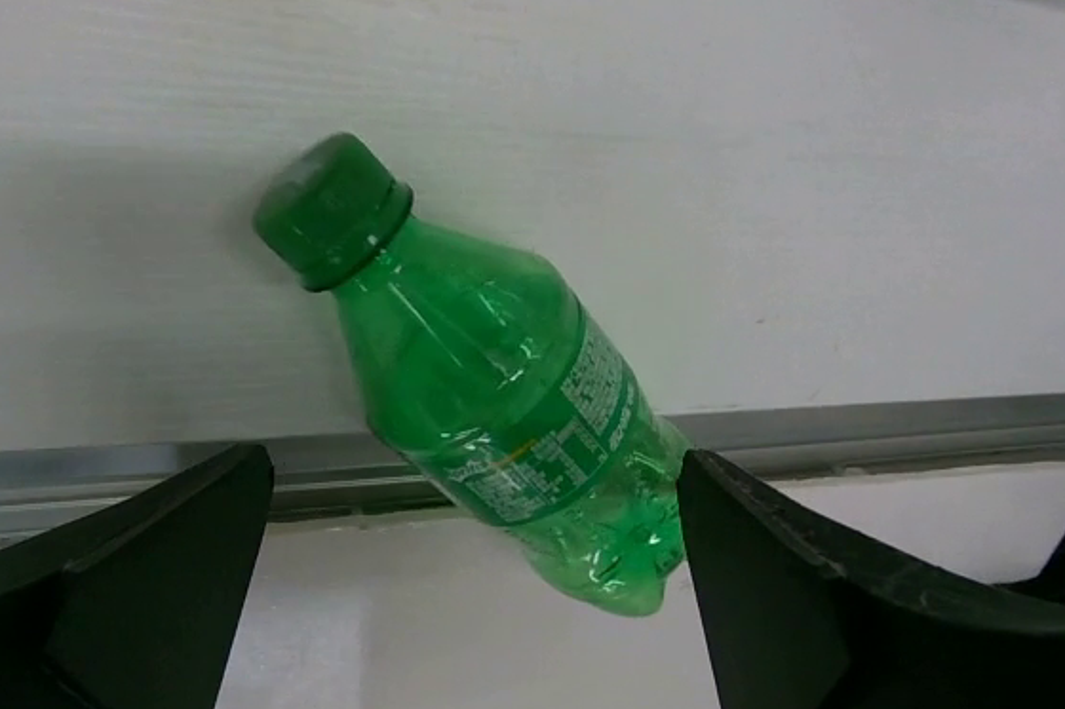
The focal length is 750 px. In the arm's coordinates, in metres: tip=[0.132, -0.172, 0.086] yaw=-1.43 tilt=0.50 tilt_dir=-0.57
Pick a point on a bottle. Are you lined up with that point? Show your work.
Bottle: at (493, 381)
Spot straight below the gripper: (443, 410)
Error right in the image ≈ 0.012 m
Error up in the image ≈ 0.006 m
Image right, in the arm's axes = (cos(yaw), sin(yaw)) = (cos(-1.43), sin(-1.43)) = (0.140, -0.990)
Image up, in the arm's axes = (-sin(yaw), cos(yaw)) = (0.990, 0.140)
Move = error right * image right + error up * image up = 0.012 * (0.140, -0.990) + 0.006 * (0.990, 0.140) = (0.008, -0.011) m
New position = tip + move = (0.132, -0.172) + (0.008, -0.011) = (0.140, -0.183) m
Distance to move = sqrt(0.008^2 + (-0.011)^2) = 0.014 m
Lined up (within 0.02 m)? 0.014 < 0.02, so yes
